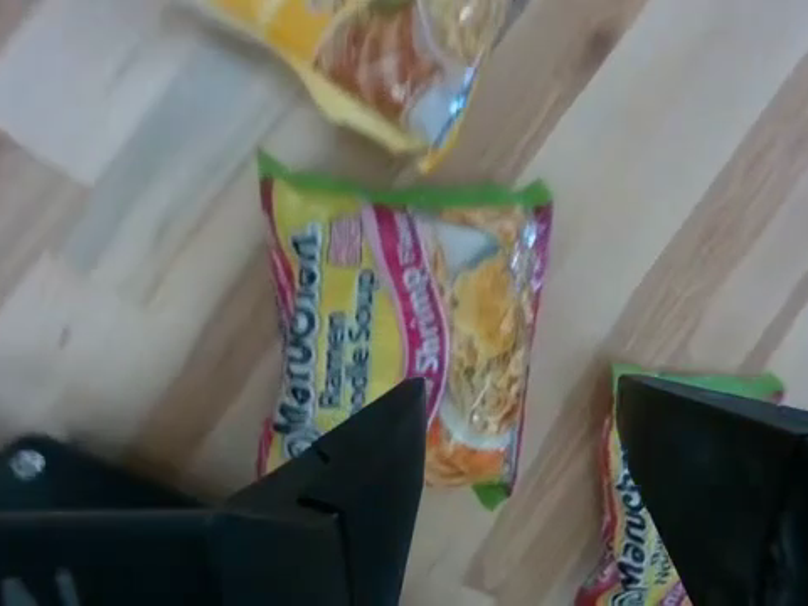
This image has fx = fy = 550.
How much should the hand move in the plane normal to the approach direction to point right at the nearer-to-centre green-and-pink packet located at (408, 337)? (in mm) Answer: The in-plane displacement from the gripper axis to the nearer-to-centre green-and-pink packet located at (408, 337) amounts to 34 mm left and 22 mm down.
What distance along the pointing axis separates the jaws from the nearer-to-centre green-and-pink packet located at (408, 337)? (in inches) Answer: The nearer-to-centre green-and-pink packet located at (408, 337) is 3.4 in ahead.
